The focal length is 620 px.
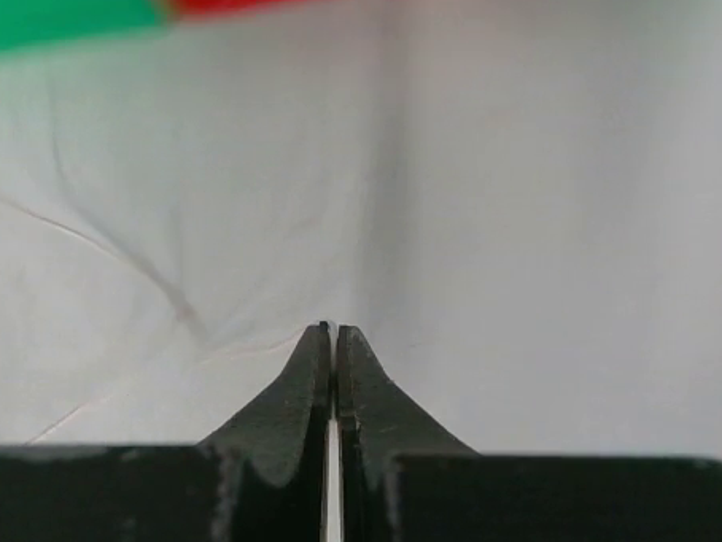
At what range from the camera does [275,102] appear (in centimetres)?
21.0

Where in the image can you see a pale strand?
(153, 277)

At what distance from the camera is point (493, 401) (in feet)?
0.72

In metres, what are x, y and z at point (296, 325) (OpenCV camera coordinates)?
(-0.024, 0.019, 0.227)

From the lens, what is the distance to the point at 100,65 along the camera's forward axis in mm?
218

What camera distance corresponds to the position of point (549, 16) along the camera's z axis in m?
0.19

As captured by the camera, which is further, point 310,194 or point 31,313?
point 31,313

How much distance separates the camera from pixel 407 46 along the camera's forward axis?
0.653 ft

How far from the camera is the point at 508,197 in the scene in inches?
8.03

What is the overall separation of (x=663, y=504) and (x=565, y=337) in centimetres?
18.6

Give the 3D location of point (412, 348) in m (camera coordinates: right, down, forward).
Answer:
(0.018, 0.027, 0.221)

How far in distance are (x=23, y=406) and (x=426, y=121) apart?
0.20 metres

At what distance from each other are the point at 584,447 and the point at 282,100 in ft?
0.52

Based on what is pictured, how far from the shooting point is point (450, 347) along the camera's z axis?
0.717 ft

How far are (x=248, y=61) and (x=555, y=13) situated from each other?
100 mm

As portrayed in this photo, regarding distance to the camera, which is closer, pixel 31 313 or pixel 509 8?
pixel 509 8

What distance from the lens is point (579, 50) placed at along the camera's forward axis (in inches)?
7.50
